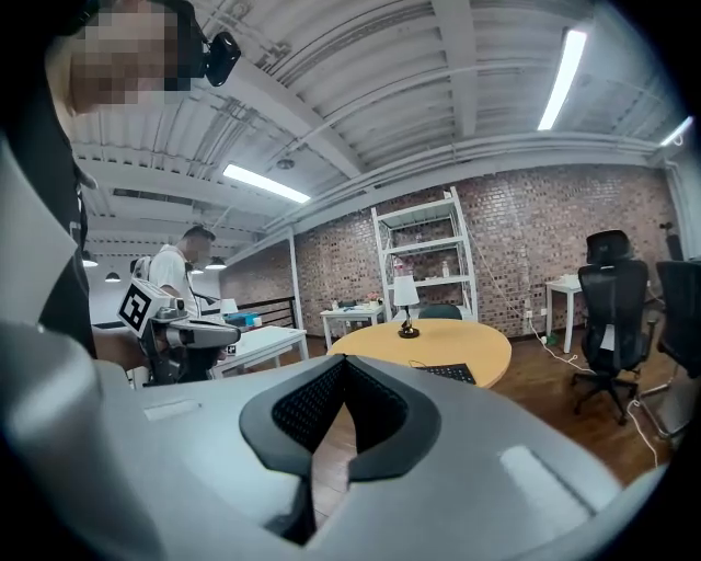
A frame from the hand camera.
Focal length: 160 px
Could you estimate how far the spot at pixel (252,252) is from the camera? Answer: Close to 473.7 cm.
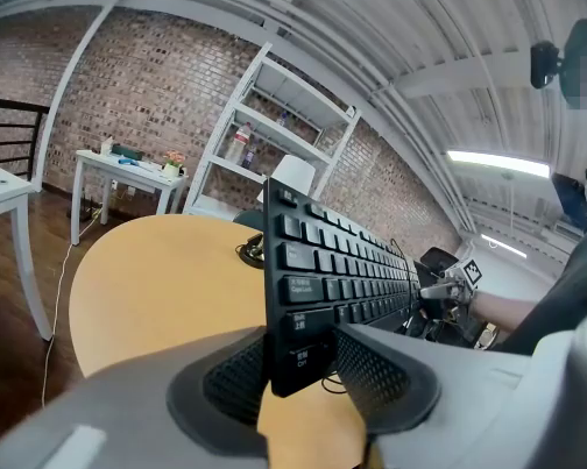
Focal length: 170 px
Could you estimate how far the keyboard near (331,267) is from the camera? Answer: Close to 12.7 cm.
